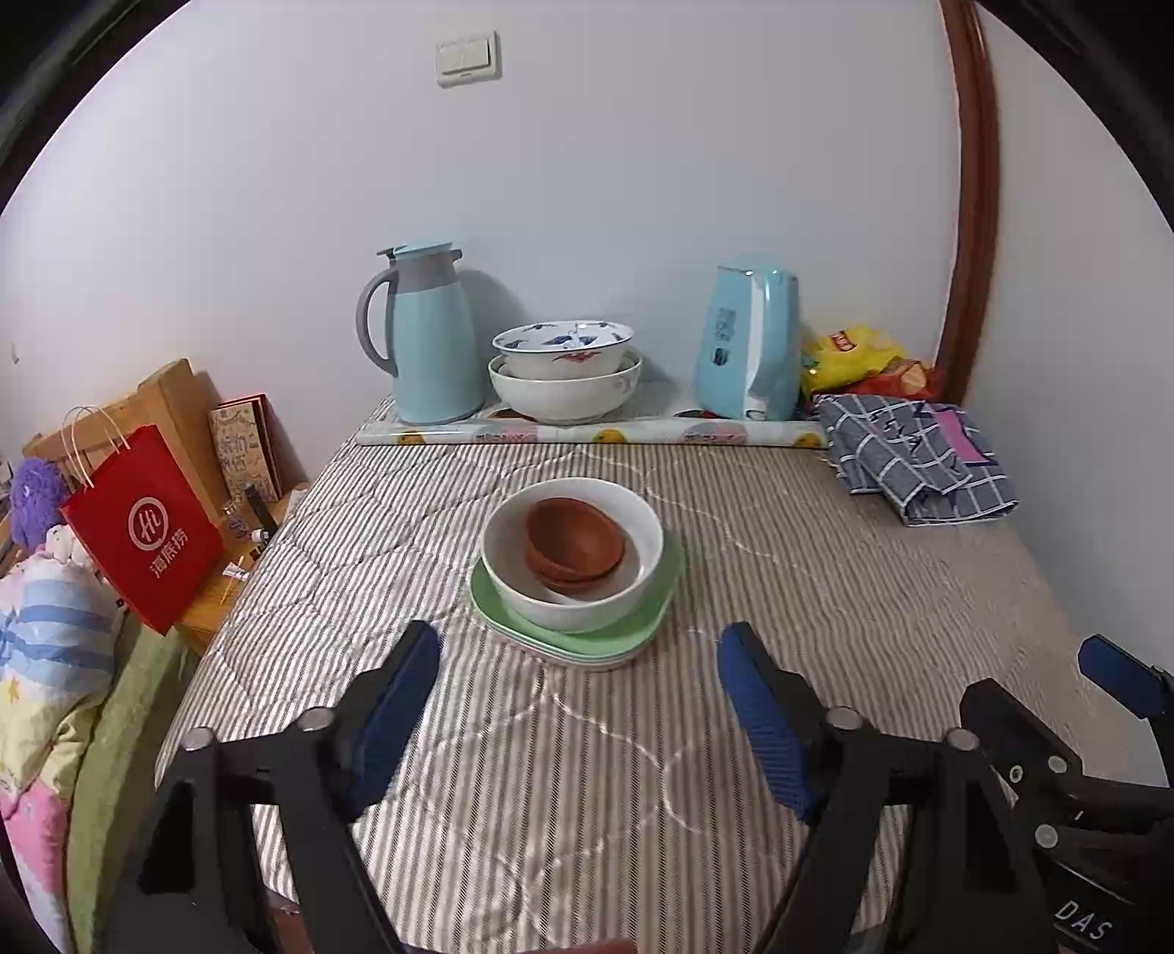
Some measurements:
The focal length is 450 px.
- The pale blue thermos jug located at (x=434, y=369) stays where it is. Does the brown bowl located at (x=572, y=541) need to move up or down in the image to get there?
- Up.
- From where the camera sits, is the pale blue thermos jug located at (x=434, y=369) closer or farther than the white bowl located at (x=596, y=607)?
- Farther.
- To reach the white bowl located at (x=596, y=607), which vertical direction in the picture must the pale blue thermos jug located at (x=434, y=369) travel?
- Down.
